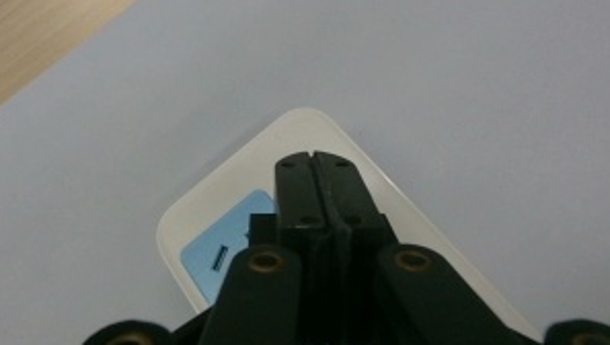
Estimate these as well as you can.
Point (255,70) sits 19 centimeters from the camera.
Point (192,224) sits 14 centimeters from the camera.
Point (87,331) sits 17 centimeters from the camera.
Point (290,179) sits 10 centimeters from the camera.
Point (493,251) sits 16 centimeters from the camera.
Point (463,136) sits 17 centimeters from the camera.
